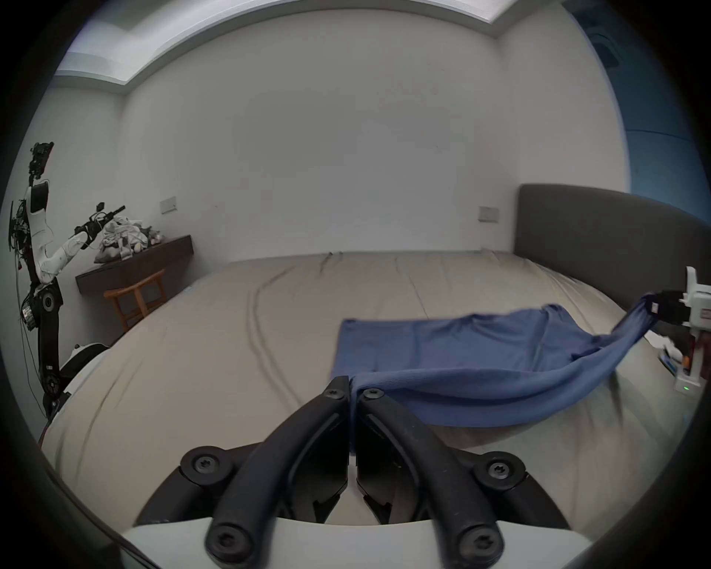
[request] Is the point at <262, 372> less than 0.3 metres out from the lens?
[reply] nope
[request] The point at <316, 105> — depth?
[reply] 0.890 metres
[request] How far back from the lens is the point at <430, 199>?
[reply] 1.130 metres
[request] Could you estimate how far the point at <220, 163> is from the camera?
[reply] 0.971 metres
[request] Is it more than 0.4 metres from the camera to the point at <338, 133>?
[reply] yep
